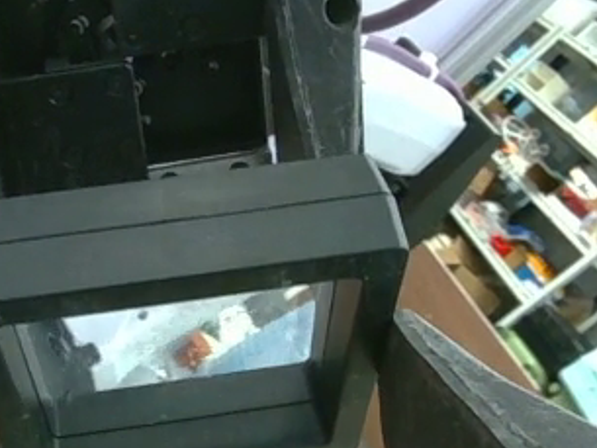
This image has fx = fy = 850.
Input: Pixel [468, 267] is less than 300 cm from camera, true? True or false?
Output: False
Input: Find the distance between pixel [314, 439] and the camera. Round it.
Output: Roughly 17 cm
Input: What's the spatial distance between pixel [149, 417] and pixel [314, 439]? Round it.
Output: Roughly 3 cm
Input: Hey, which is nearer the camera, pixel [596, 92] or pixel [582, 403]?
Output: Pixel [582, 403]
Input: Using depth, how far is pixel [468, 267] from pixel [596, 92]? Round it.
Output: Roughly 126 cm
